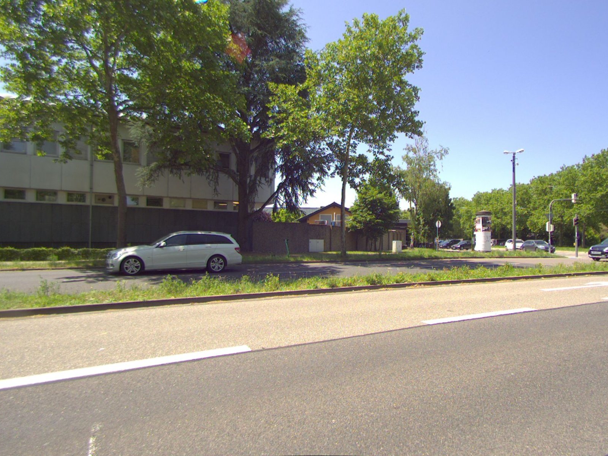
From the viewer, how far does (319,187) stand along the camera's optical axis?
24549mm

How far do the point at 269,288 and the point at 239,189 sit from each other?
1787 centimetres

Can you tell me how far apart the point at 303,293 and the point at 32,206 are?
2177 centimetres

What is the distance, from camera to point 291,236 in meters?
30.8

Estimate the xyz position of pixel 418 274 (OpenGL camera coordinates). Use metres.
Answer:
(3.50, -1.35, -11.23)

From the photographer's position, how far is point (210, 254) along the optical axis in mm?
13671

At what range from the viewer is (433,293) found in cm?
889

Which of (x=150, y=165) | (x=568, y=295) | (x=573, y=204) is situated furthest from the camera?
(x=573, y=204)

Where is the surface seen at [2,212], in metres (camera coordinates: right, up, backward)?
(-17.40, 0.86, -22.50)

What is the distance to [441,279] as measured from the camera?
11197 mm

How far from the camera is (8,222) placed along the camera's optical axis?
22653 millimetres

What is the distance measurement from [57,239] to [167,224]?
634 centimetres

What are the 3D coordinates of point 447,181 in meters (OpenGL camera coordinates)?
(17.80, 5.59, -45.62)

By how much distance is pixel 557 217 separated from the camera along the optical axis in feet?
254

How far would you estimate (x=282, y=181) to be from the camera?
2528cm

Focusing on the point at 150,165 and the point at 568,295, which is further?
the point at 150,165

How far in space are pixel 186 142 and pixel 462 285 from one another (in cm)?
1223

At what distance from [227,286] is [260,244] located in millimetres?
20831

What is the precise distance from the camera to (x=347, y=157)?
802 inches

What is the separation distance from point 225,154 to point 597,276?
25.5 meters

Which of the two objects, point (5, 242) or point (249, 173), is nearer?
point (5, 242)

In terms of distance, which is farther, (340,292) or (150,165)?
(150,165)

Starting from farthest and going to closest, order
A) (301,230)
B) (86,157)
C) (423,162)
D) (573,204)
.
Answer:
(573,204)
(423,162)
(301,230)
(86,157)
